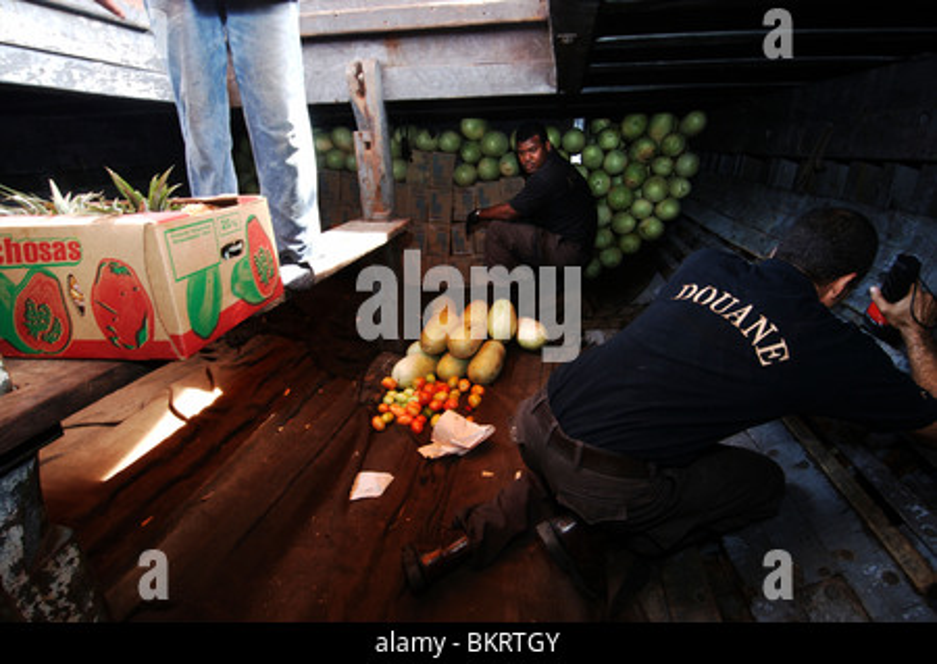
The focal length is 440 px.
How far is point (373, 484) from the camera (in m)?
3.264
